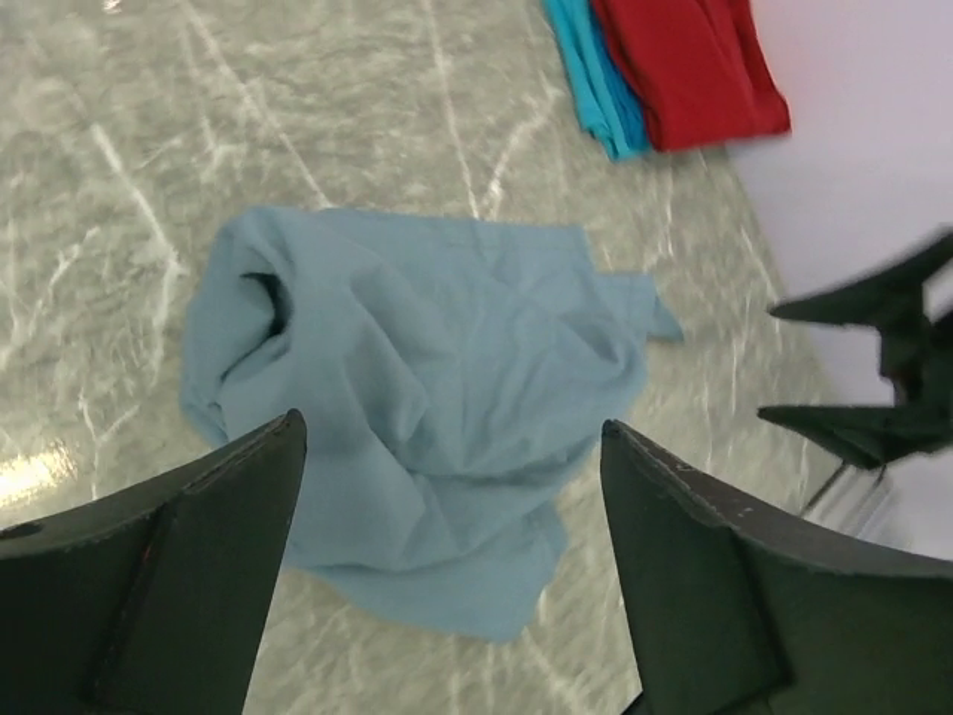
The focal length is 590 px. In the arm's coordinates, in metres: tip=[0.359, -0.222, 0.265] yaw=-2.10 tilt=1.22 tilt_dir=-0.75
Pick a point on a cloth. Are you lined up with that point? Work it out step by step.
Cloth: pixel (454, 358)
Spot straight below the gripper: (255, 485)
Gap right in the image ~ 0.105 m
Gap up in the image ~ 0.084 m
Image right, in the arm's axes = (cos(yaw), sin(yaw)) = (cos(-2.10), sin(-2.10)) = (-0.505, -0.863)
Image up, in the arm's axes = (-sin(yaw), cos(yaw)) = (0.863, -0.505)
Move = gap right * image right + gap up * image up = 0.105 * (-0.505, -0.863) + 0.084 * (0.863, -0.505) = (0.019, -0.133) m
New position = tip + move = (0.359, -0.222) + (0.019, -0.133) = (0.378, -0.355) m
Length of the move = sqrt(0.019**2 + (-0.133)**2) = 0.134 m
Lined up (within 0.02 m)? 0.134 >= 0.02, so no
